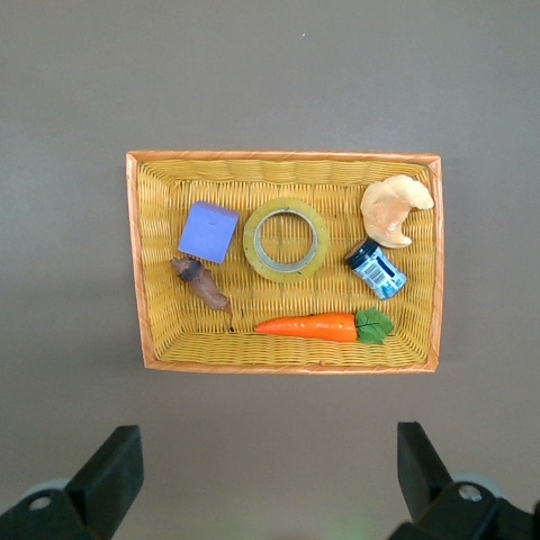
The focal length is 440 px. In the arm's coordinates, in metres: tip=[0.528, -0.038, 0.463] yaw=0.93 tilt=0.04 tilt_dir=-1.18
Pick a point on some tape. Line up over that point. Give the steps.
Tape: pixel (280, 272)
Where the gripper would land: (294, 269)
Error right in the picture ≈ -0.019 m
Error up in the picture ≈ -0.004 m
Picture right, in the arm's axes = (cos(yaw), sin(yaw)) = (cos(0.93), sin(0.93)) = (0.598, 0.802)
Picture up, in the arm's axes = (-sin(yaw), cos(yaw)) = (-0.802, 0.598)
Move = error right × picture right + error up × picture up = -0.019 × (0.598, 0.802) + (-0.004) × (-0.802, 0.598) = (-0.008, -0.018) m
Goal = tip + move = (0.528, -0.038) + (-0.008, -0.018) = (0.520, -0.056) m
Distance to move = √((-0.008)² + (-0.018)²) = 0.01970 m
Lined up to begin with (within 0.02 m)? 0.01970 < 0.02, so yes
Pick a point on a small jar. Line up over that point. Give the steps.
Small jar: pixel (368, 261)
Where the gripper would land: (294, 269)
Error right in the picture ≈ 0.098 m
Error up in the picture ≈ 0.009 m
Picture right, in the arm's axes = (cos(yaw), sin(yaw)) = (cos(0.93), sin(0.93)) = (0.598, 0.802)
Picture up, in the arm's axes = (-sin(yaw), cos(yaw)) = (-0.802, 0.598)
Move = error right × picture right + error up × picture up = 0.098 × (0.598, 0.802) + 0.009 × (-0.802, 0.598) = (0.051, 0.084) m
Goal = tip + move = (0.528, -0.038) + (0.051, 0.084) = (0.579, 0.046) m
Distance to move = √(0.051² + 0.084²) = 0.098 m
Lined up to begin with (within 0.02 m)? 0.098 ≥ 0.02, so no
